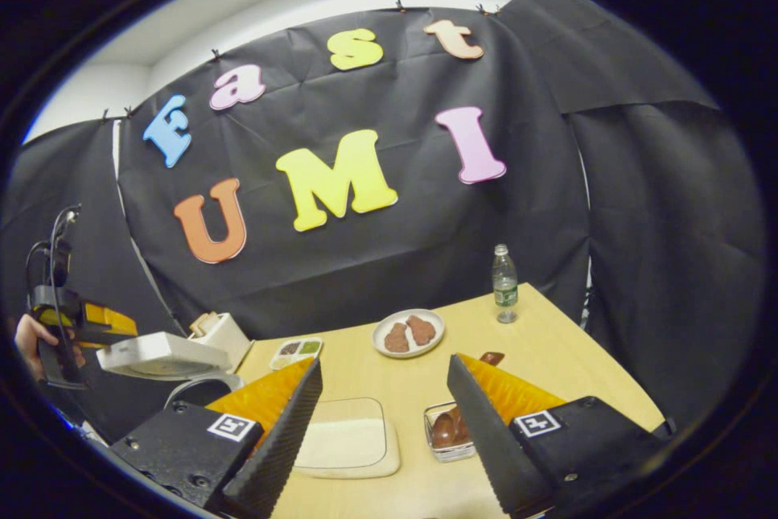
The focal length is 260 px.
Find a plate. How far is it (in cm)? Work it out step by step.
Position in the image: (426, 314)
Edge pixels: (372, 339), (444, 327)
Size in pixels = sqrt((444 - 372)**2 + (339 - 327)**2) = 73 px
Physical size ~ 20.4 cm
Distance from the camera = focal length * physical size / size in pixels = 260 * 20.4 / 73 = 72.7 cm
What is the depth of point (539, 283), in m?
0.883
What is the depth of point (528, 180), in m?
0.779
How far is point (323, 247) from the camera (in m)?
0.857
